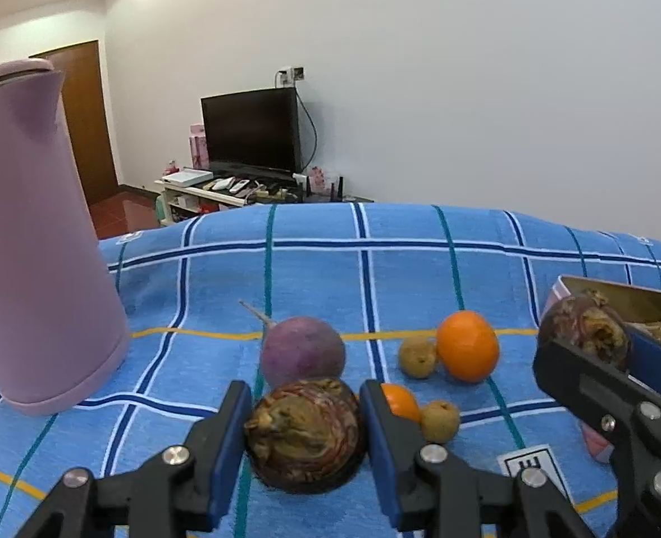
Measured in 3D, the distance from the point at (168, 71) to the point at (272, 475) is 3050 mm.
Checking the point at (272, 475) against the point at (118, 228), the farther from the camera turns out to be the point at (118, 228).
Depth comparison of the point at (164, 242) and the point at (168, 71): the farther is the point at (168, 71).
Looking through the camera, the point at (173, 465) is about 66 mm away.
